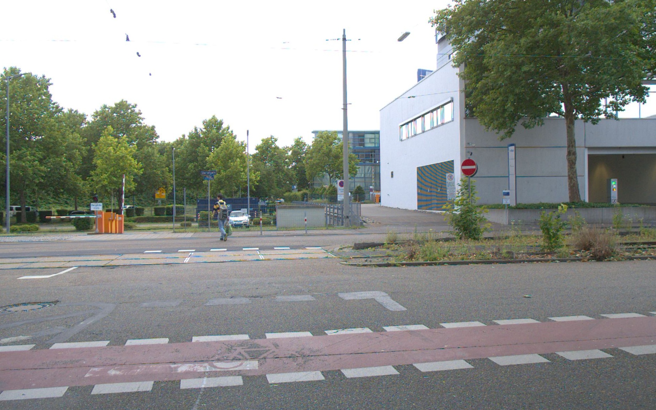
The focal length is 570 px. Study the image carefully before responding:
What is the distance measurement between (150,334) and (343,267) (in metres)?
6.59

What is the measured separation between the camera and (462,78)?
34204mm

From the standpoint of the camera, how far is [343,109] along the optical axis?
30337mm

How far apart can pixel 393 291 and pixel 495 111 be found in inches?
906

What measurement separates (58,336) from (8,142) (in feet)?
221

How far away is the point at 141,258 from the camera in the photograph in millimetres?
16312

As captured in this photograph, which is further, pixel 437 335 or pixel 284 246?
pixel 284 246

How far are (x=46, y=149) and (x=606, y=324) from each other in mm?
75581

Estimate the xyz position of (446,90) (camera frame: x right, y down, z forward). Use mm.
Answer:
(8214, -7604, 39727)

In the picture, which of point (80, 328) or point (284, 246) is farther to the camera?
point (284, 246)

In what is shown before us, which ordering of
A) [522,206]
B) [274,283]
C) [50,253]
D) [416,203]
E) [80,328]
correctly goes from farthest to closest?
[416,203], [522,206], [50,253], [274,283], [80,328]

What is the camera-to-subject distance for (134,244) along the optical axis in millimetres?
21742

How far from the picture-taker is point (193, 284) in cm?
1063

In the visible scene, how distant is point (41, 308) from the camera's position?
8.47 meters

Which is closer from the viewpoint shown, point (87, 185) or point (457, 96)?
point (457, 96)

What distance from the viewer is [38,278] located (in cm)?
1214

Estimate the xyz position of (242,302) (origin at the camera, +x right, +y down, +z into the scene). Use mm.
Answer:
(-1271, 1370, 8505)

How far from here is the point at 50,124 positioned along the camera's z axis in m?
66.7

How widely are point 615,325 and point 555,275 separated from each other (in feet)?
14.7

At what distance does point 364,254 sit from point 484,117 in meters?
16.9

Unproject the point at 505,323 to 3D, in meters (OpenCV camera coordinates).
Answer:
(2.16, 1.37, 6.94)

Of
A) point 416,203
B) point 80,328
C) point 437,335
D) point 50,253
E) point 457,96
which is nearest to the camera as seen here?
point 437,335

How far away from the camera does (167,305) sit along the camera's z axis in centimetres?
841
